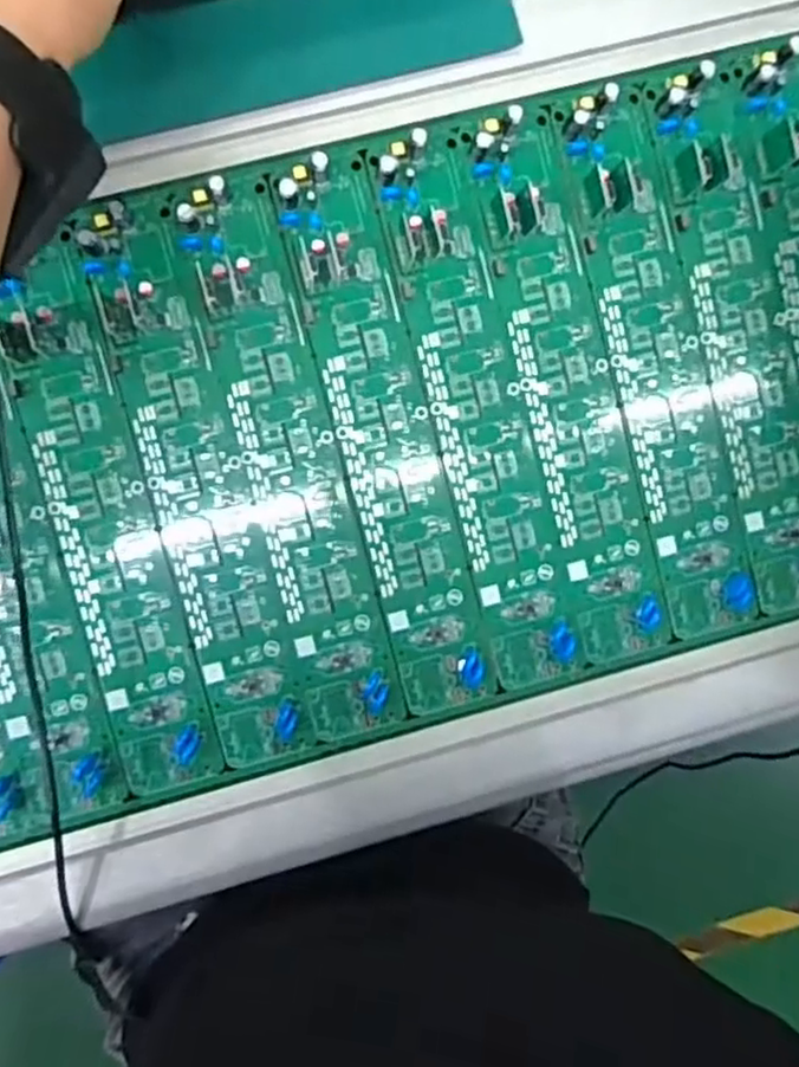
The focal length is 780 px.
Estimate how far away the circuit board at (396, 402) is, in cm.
39.0
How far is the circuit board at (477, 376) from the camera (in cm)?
39.4
